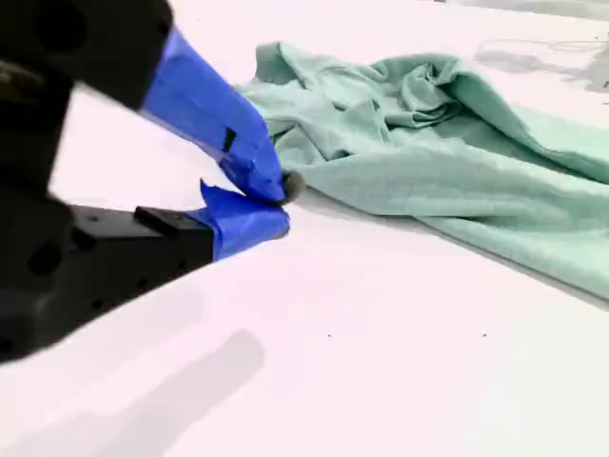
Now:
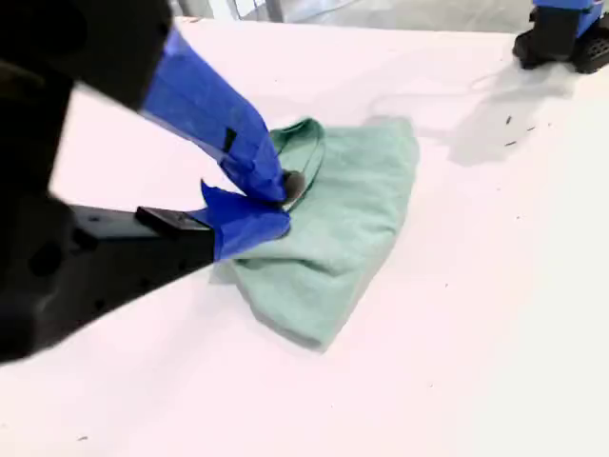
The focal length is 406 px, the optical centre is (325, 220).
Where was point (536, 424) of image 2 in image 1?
out of view
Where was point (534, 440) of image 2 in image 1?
out of view
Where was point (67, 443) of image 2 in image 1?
out of view
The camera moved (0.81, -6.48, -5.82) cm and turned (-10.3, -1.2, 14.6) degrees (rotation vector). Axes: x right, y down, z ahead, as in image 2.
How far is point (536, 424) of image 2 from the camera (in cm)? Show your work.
In image 1: out of view, so can't triangulate
Depth ≈ 17.4 cm
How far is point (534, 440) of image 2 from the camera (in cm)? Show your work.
In image 1: out of view, so can't triangulate
Depth ≈ 17.1 cm
